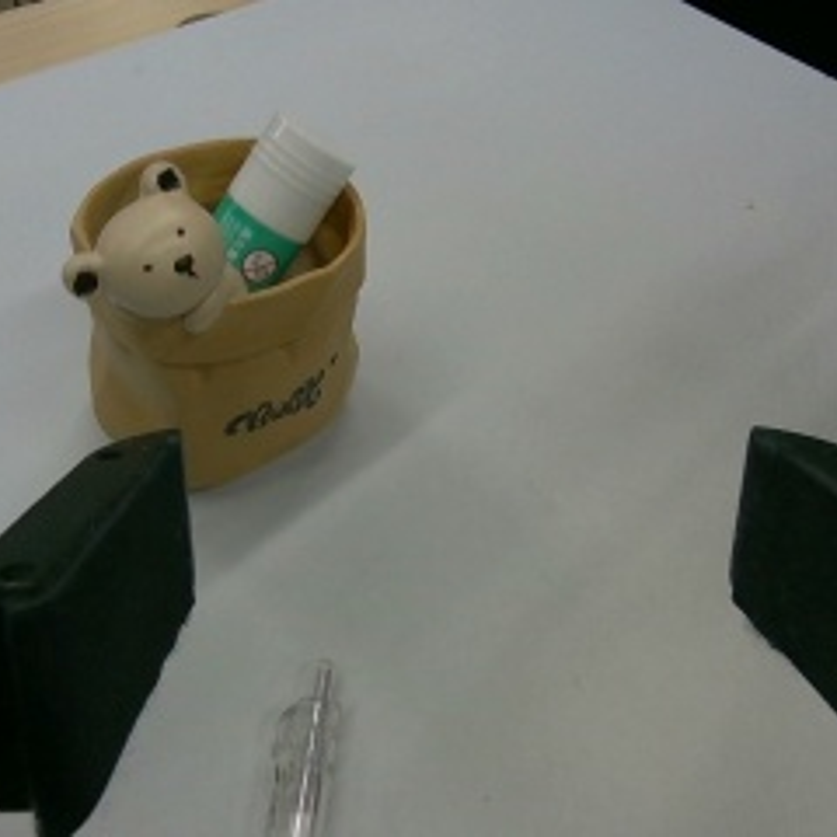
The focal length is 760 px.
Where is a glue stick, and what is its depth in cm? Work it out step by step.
Pixel: (294, 176)
Endpoints: (235, 181), (311, 231)
Apparent size = sqrt((311 - 235)^2 + (231 - 181)^2) = 91 px
True size: about 2.4 cm
Distance = focal length * true size / apparent size = 760 * 2.4 / 91 = 20.0 cm
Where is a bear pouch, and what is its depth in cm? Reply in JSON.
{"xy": [249, 381], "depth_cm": 20.6}
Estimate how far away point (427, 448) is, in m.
0.261
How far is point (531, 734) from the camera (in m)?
0.209
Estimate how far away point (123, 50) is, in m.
0.380
